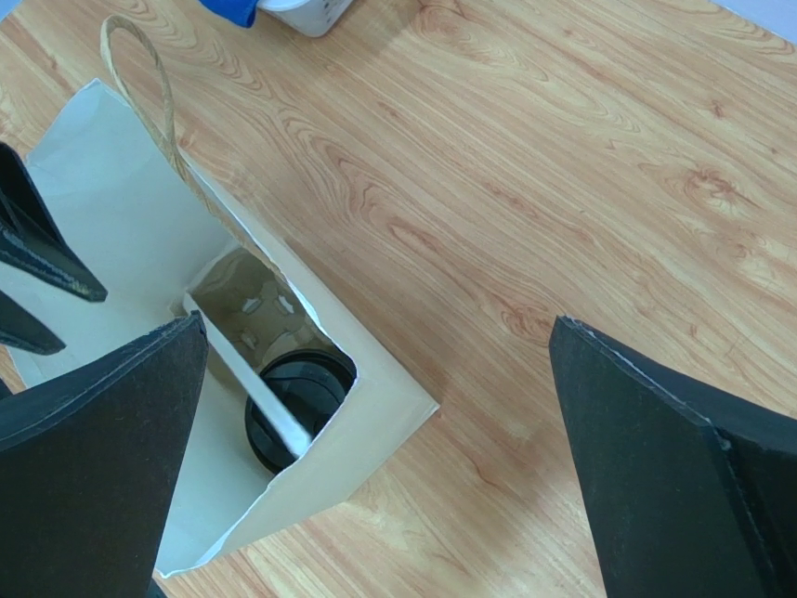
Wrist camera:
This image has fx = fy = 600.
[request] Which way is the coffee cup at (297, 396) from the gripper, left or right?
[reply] left
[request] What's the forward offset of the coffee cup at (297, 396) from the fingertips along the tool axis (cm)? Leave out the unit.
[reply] 10.3
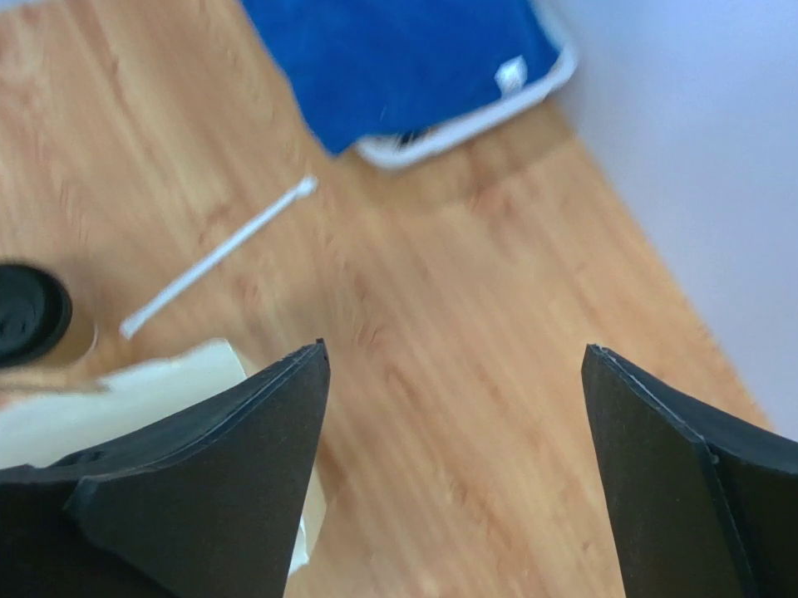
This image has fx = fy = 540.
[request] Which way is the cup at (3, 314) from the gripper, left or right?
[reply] left
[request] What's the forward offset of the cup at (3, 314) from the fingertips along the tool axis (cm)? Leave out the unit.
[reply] 16.0
